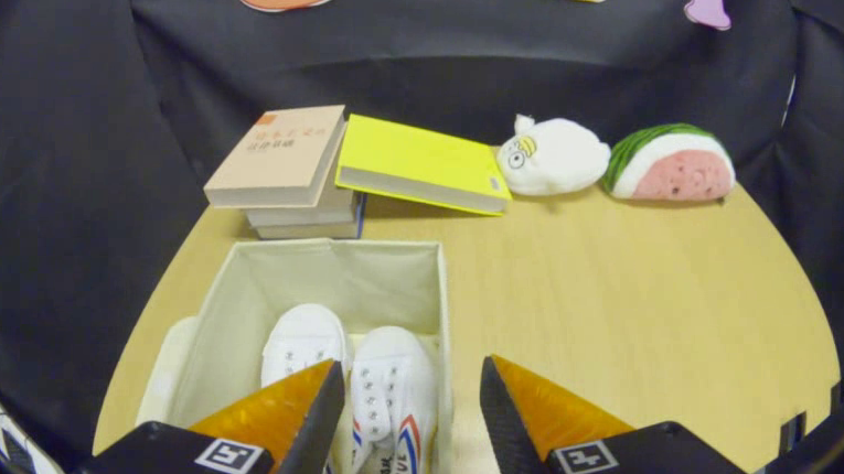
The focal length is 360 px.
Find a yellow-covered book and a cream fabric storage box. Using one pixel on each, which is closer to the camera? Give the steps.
Yellow-covered book: at (410, 163), depth: about 50.2 cm
Cream fabric storage box: at (376, 281), depth: about 31.2 cm
Comparison: 31.2 < 50.2
Closer to the camera: cream fabric storage box
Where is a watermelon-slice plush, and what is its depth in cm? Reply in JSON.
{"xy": [670, 163], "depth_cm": 48.6}
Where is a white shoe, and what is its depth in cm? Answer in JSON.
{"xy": [307, 340], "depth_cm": 29.7}
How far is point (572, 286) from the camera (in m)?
0.427
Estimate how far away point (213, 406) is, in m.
0.206
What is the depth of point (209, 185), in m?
0.426
